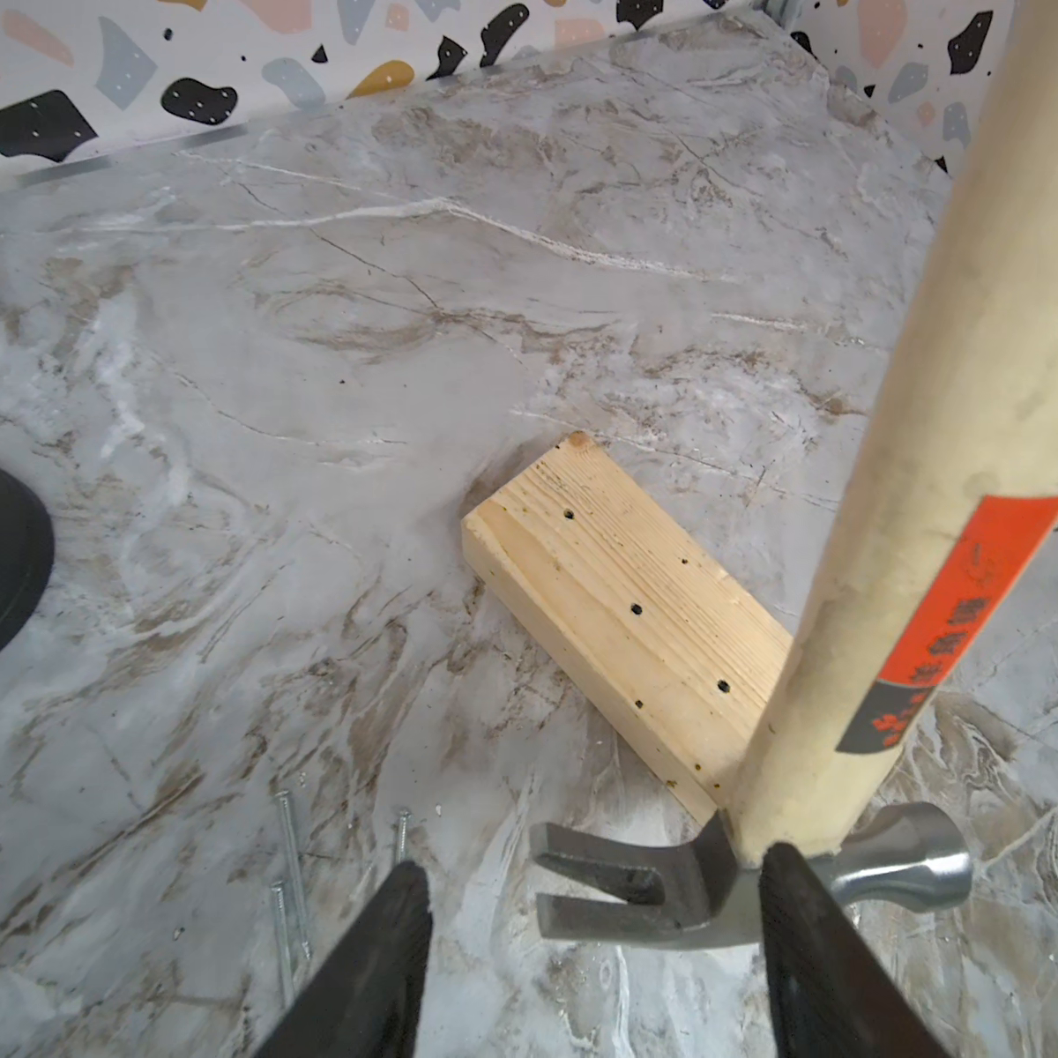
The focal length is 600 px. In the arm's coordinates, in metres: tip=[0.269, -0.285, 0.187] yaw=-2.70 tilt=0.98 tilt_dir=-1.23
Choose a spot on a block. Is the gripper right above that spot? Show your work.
Block: pixel (657, 633)
Going straight down, the gripper lands at: (511, 894)
Gap right in the picture ≈ 0.056 m
Gap up in the picture ≈ 0.092 m
Picture right, in the arm's axes = (cos(yaw), sin(yaw)) = (cos(-2.70), sin(-2.70)) = (-0.904, -0.427)
Picture up, in the arm's axes = (-sin(yaw), cos(yaw)) = (0.427, -0.904)
Move = gap right × picture right + gap up × picture up = 0.056 × (-0.904, -0.427) + 0.092 × (0.427, -0.904) = (-0.011, -0.107) m
Target = tip + move = (0.269, -0.285) + (-0.011, -0.107) = (0.258, -0.392) m
Length of the move = √((-0.011)² + (-0.107)²) = 0.108 m
Lined up (within 0.02 m)? 0.108 ≥ 0.02, so no
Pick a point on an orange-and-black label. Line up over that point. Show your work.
Orange-and-black label: pixel (1003, 534)
Going straight down, the gripper lands at: (511, 894)
Gap right in the picture ≈ 0.059 m
Gap up in the picture ≈ 0.044 m
Picture right, in the arm's axes = (cos(yaw), sin(yaw)) = (cos(-2.70), sin(-2.70)) = (-0.904, -0.427)
Picture up, in the arm's axes = (-sin(yaw), cos(yaw)) = (0.427, -0.904)
Move = gap right × picture right + gap up × picture up = 0.059 × (-0.904, -0.427) + 0.044 × (0.427, -0.904) = (-0.035, -0.065) m
Target = tip + move = (0.269, -0.285) + (-0.035, -0.065) = (0.234, -0.350) m
Length of the move = √((-0.035)² + (-0.065)²) = 0.074 m
Lined up before the move (within 0.02 m)? 0.074 ≥ 0.02, so no
